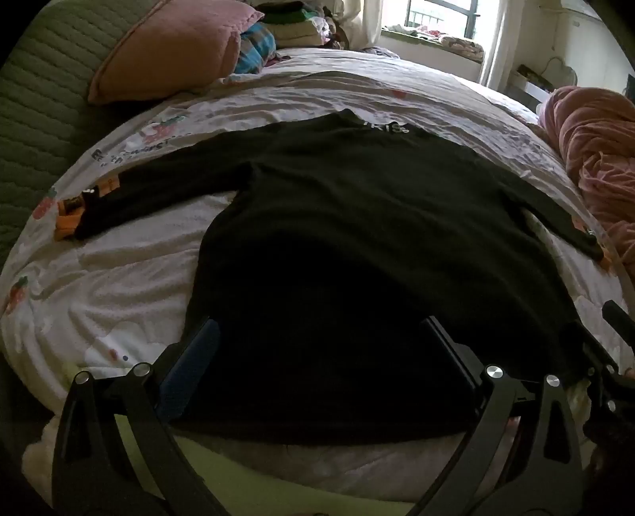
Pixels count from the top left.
<question>Estimate the distance from the camera to the white strawberry-print quilt @ column 118, row 270. Measure in meters. Just the number.</question>
<answer>0.19</answer>
<question>which is nearer, pixel column 257, row 452 or pixel column 133, row 147</question>
<answer>pixel column 257, row 452</answer>
<question>How far away from the viewer does pixel column 124, row 355 sit in meters? Just the number.</question>
<answer>0.14</answer>
<question>How much distance separates the camera from pixel column 418, row 137 in meters? Just the number.</question>
<answer>0.39</answer>
<question>Straight-line distance, the white strawberry-print quilt @ column 118, row 270 to pixel column 124, row 355 in meters? Just the number.</question>
<answer>0.09</answer>
<question>Need depth of pixel column 376, row 127 from the camera. Measure in meters. Just the number.</question>
<answer>0.39</answer>
<question>Judge whether pixel column 414, row 447 lies more than 0.27 meters away from the camera. (yes/no)</question>
<answer>no</answer>
<question>Roughly how far is pixel column 257, row 452 from pixel column 376, row 127 in the actual scene in meters? Just the number.</question>
<answer>0.47</answer>
